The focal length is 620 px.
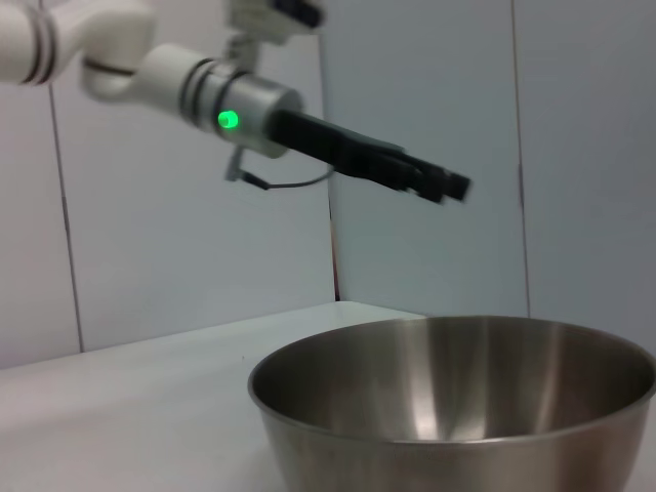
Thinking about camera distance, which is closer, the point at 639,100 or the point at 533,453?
the point at 533,453

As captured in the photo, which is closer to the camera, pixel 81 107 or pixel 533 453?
pixel 533 453

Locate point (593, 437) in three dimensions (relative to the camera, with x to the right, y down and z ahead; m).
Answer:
(0.109, 0.080, 0.264)

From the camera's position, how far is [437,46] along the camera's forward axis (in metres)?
0.789

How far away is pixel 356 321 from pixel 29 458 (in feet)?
1.613

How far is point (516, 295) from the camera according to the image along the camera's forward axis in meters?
0.751

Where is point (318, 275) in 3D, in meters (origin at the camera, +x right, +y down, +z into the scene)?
(-0.028, 0.046, 1.025)

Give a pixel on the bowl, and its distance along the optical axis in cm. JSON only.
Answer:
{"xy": [462, 410], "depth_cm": 44.4}

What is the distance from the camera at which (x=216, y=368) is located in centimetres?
70.3

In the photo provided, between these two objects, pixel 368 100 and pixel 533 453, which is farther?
pixel 368 100

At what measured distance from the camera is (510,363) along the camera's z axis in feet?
1.429

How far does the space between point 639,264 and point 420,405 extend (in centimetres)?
30.3

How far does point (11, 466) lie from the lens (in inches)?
18.73

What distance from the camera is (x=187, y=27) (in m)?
0.868

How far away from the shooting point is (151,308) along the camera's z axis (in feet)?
2.861

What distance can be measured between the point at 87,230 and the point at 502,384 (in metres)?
0.596

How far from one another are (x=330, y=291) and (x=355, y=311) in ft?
0.298

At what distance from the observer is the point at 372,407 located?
447 millimetres
